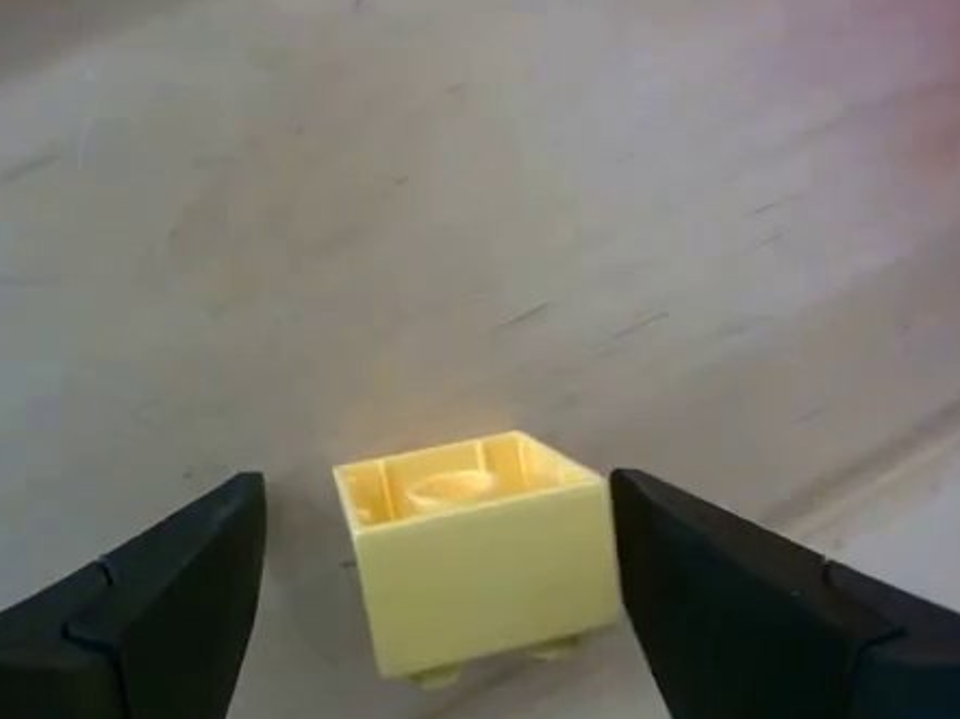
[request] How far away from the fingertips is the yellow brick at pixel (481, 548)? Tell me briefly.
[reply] 2.5 centimeters.
